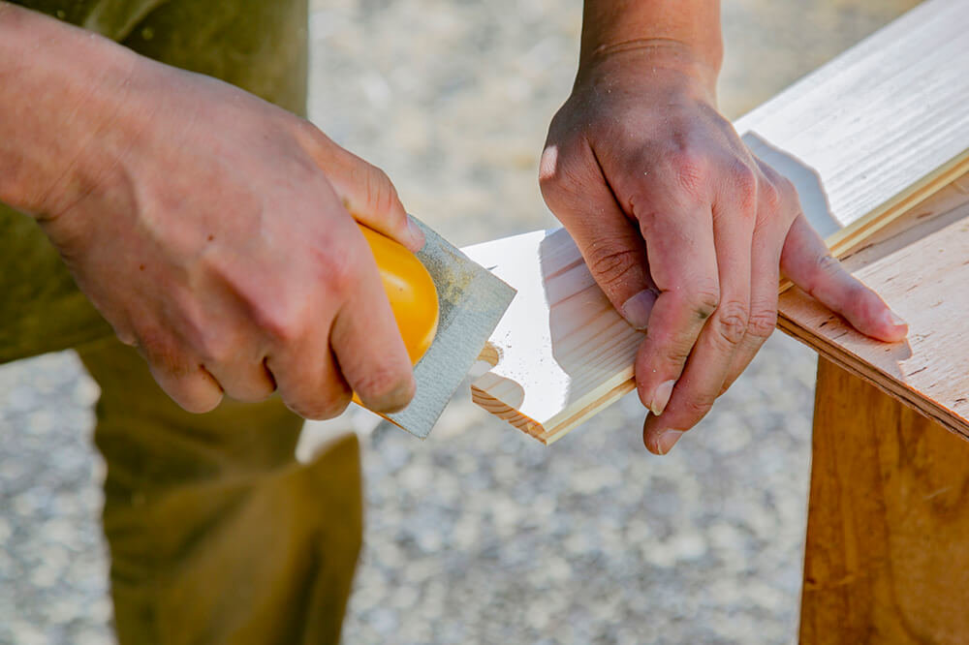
Question: How much distance separates the camera from the yellow tool handle seen at (406, 293)? [cm]
Answer: 50.9 centimetres

Question: What's the as-the-crow-flies distance from the hand tool seen at (453, 321) to the yellow tool handle seen at (406, 293)? [cm]
Answer: 3.6 centimetres

